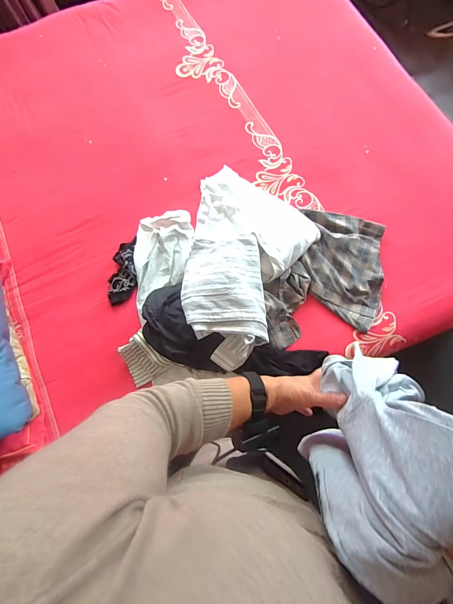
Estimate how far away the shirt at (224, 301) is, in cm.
81.8
